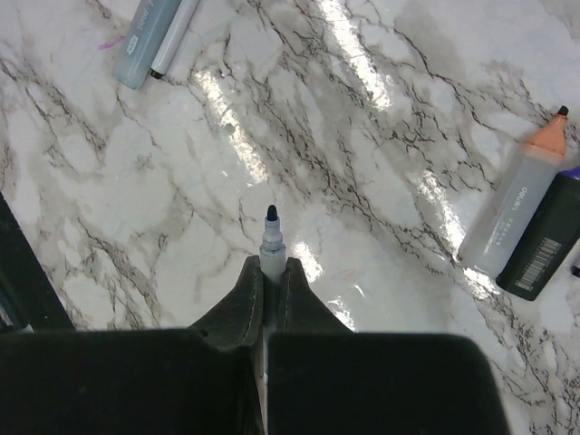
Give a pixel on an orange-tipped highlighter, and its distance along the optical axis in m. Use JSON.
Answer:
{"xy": [521, 213], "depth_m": 0.201}

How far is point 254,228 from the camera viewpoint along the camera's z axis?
25.7 centimetres

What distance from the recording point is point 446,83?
21.3 cm

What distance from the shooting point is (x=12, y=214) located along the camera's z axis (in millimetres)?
310

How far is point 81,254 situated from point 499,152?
32.3 cm

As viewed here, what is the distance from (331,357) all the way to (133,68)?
10.62 inches

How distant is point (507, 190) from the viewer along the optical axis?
0.20 m

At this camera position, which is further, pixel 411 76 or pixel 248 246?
pixel 248 246

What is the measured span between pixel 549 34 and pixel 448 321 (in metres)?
0.18

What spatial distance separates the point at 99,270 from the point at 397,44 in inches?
11.14

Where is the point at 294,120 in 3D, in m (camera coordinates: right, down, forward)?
(0.002, -0.066, 0.238)

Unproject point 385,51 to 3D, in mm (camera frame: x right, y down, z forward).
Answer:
(57, -104, 218)

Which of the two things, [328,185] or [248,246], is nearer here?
[328,185]

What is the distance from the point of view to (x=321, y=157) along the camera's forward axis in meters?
0.24

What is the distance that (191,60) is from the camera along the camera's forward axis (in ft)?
0.81

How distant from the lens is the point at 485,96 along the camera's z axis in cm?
20.9

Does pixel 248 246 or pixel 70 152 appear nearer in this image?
pixel 248 246

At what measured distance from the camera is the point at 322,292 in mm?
252
